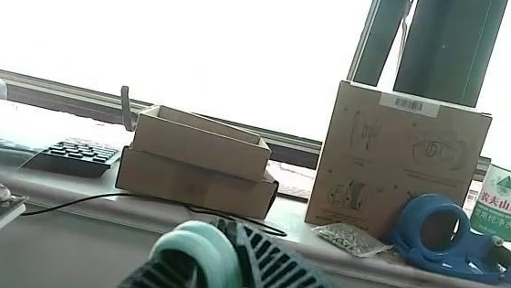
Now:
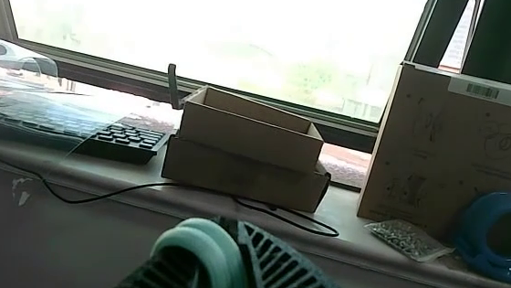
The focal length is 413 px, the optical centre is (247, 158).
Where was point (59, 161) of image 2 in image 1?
[9, 174]
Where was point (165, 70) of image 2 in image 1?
[118, 93]
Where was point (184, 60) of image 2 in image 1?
[137, 84]
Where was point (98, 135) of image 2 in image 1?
[50, 150]
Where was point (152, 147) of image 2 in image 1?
[106, 161]
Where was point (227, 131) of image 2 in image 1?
[180, 141]
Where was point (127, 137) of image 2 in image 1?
[80, 152]
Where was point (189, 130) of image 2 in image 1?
[143, 141]
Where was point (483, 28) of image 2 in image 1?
[409, 53]
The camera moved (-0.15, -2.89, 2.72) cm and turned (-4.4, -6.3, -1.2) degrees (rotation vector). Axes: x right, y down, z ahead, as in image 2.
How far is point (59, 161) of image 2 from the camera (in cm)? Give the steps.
Match in image 1: (9, 174)
Lens distortion: small
Corrected for the turn = (9, 174) rotated by (4.4, 6.3, 1.2) degrees = (66, 138)
Disparity in y = 138 - 161 = -23 px
Pixels from centre = 138 - 158 = -20 px
Depth = (focal length * move down - pixels from centre * move ahead) / disparity = (413 * (-2.89) - (-20) * 2.72) / (-23) = (-1193.57 - (-54.4)) / (-23) = -1139.17 / (-23) = 49.5 cm
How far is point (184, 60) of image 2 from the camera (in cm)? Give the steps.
Match in image 1: (137, 84)
Lens distortion: small
Corrected for the turn = (137, 84) rotated by (4.4, 6.3, 1.2) degrees = (185, 51)
Disparity in y = 51 - 60 = -9 px, too small to triangulate
Depth by eye ~ 94.8 cm
